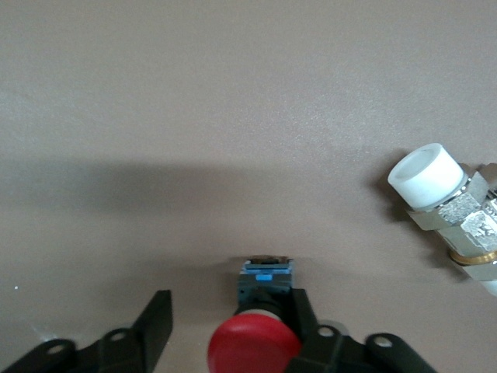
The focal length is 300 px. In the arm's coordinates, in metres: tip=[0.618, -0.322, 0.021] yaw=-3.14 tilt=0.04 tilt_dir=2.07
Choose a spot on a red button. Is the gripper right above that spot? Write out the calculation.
Red button: pixel (255, 346)
Spot straight below the gripper: (232, 303)
Offset right in the image ≈ 0.011 m
Offset up in the image ≈ -0.001 m
Image right, in the arm's axes = (cos(yaw), sin(yaw)) = (cos(-3.14), sin(-3.14)) = (-1.000, -0.002)
Image up, in the arm's axes = (-sin(yaw), cos(yaw)) = (0.002, -1.000)
Move = offset right × image right + offset up × image up = 0.011 × (-1.000, -0.002) + (-0.001) × (0.002, -1.000) = (-0.011, 0.001) m
Goal = tip + move = (0.618, -0.322) + (-0.011, 0.001) = (0.607, -0.321) m
Distance to move = √((-0.011)² + 0.001²) = 0.011 m
Lined up (within 0.02 m)? 0.011 < 0.02, so yes
